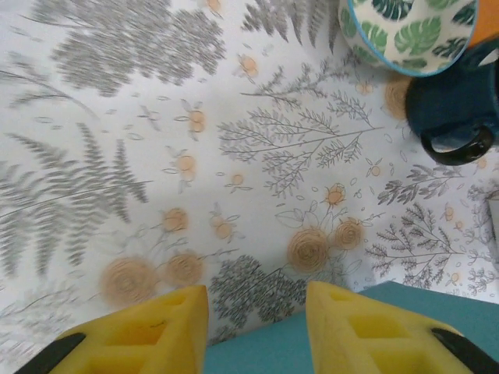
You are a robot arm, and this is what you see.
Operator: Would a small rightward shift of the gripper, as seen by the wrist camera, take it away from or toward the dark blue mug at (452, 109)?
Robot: Toward.
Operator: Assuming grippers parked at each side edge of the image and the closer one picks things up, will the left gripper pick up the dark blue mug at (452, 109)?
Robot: No.
